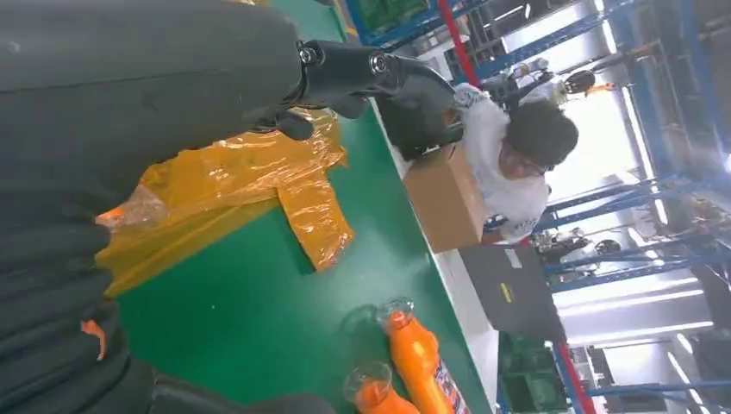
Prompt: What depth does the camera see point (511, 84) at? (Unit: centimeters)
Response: 317.8 centimetres.

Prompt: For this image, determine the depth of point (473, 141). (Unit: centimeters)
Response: 98.2 centimetres.

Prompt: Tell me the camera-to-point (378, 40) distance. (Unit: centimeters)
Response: 253.3 centimetres.

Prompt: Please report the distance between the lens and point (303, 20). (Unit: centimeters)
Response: 67.5 centimetres.

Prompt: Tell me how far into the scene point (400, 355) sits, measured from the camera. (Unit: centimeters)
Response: 54.0 centimetres.

